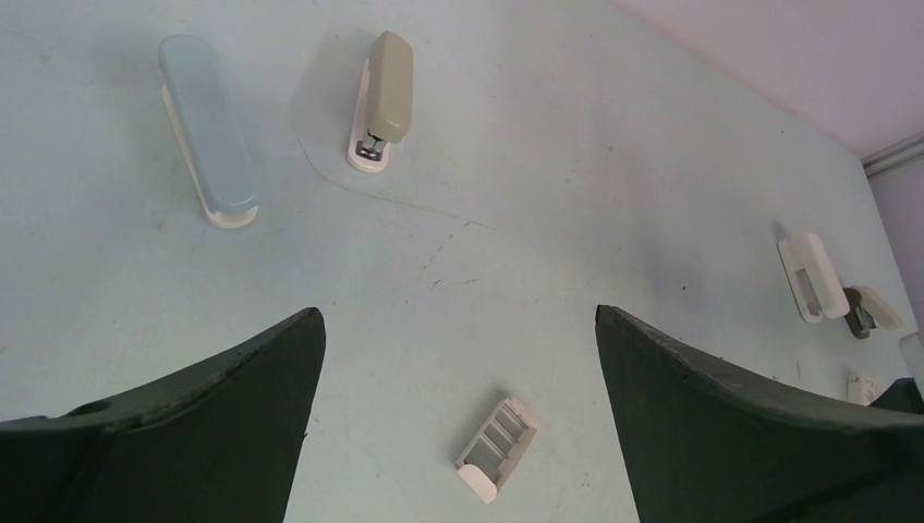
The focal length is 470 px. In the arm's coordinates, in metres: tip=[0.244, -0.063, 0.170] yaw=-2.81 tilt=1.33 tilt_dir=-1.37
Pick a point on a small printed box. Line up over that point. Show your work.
Small printed box: pixel (495, 447)
Where the gripper would land: (341, 391)
Gap right in the picture ≈ 0.105 m
Gap up in the picture ≈ -0.031 m
Picture right, in the arm's axes = (cos(yaw), sin(yaw)) = (cos(-2.81), sin(-2.81)) = (-0.946, -0.326)
Picture up, in the arm's axes = (-sin(yaw), cos(yaw)) = (0.326, -0.946)
Move = gap right × picture right + gap up × picture up = 0.105 × (-0.946, -0.326) + (-0.031) × (0.326, -0.946) = (-0.109, -0.005) m
Target = tip + move = (0.244, -0.063) + (-0.109, -0.005) = (0.135, -0.068) m
Length of the move = √((-0.109)² + (-0.005)²) = 0.109 m
Already lined up (within 0.02 m)? 0.109 ≥ 0.02, so no
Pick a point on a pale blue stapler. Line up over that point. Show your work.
Pale blue stapler: pixel (207, 132)
Where the gripper would land: (341, 391)
Gap right in the picture ≈ -0.099 m
Gap up in the picture ≈ 0.128 m
Picture right, in the arm's axes = (cos(yaw), sin(yaw)) = (cos(-2.81), sin(-2.81)) = (-0.946, -0.326)
Picture up, in the arm's axes = (-sin(yaw), cos(yaw)) = (0.326, -0.946)
Move = gap right × picture right + gap up × picture up = -0.099 × (-0.946, -0.326) + 0.128 × (0.326, -0.946) = (0.135, -0.089) m
Target = tip + move = (0.244, -0.063) + (0.135, -0.089) = (0.379, -0.152) m
Length of the move = √(0.135² + (-0.089)²) = 0.162 m
Already lined up (within 0.02 m)? 0.162 ≥ 0.02, so no
